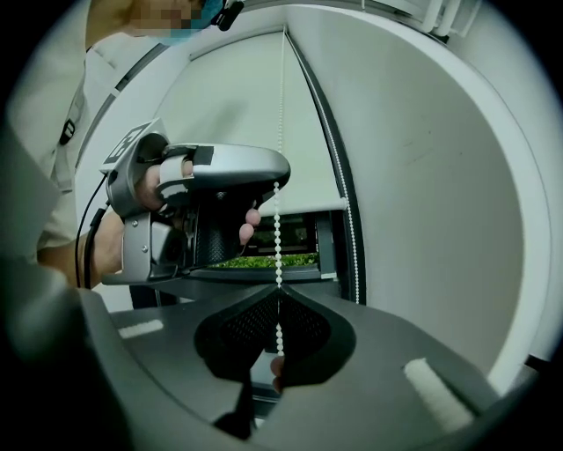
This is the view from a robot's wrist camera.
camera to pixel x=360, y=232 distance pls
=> 22.2 centimetres.
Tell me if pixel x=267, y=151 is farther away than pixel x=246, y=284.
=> No.
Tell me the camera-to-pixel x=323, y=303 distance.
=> 7.3 centimetres.
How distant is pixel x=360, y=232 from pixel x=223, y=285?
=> 31.9 centimetres.
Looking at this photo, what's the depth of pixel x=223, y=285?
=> 28.8 centimetres.
